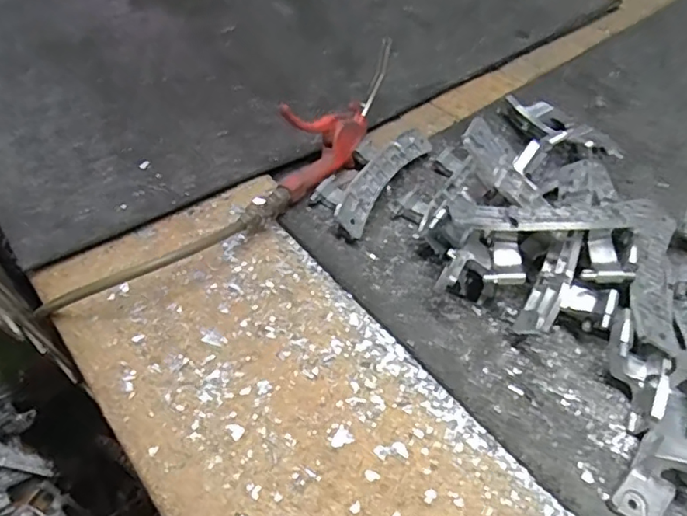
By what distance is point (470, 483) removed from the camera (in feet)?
1.230

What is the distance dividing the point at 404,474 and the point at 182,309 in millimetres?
212

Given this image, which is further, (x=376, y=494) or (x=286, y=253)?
(x=286, y=253)

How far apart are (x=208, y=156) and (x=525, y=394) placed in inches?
14.45

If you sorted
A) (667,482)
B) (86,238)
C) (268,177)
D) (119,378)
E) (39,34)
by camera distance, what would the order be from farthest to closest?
(39,34) → (268,177) → (86,238) → (119,378) → (667,482)

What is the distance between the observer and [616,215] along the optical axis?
0.429 m

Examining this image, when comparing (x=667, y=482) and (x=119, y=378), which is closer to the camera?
(x=667, y=482)

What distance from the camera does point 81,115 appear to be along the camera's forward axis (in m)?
0.622

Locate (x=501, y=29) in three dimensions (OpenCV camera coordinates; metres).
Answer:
(0.207, -0.300, 0.761)

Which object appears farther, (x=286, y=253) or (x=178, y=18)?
(x=178, y=18)

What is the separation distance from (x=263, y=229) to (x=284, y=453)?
20.6 centimetres

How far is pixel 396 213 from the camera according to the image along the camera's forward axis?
54.1 centimetres

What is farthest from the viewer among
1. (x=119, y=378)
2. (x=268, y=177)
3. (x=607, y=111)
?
(x=607, y=111)

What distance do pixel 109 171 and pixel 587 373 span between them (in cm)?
46.6

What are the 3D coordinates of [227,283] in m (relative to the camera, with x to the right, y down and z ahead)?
(-0.097, 0.021, 0.481)

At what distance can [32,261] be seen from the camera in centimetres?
48.2

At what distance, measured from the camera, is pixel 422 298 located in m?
0.475

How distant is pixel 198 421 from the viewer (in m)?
0.401

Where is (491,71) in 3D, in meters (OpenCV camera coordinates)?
(0.178, -0.223, 0.697)

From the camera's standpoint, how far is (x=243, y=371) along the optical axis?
42.6 cm

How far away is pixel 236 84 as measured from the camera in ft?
2.192

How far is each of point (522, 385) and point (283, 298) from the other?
7.70 inches

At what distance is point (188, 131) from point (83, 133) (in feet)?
0.359
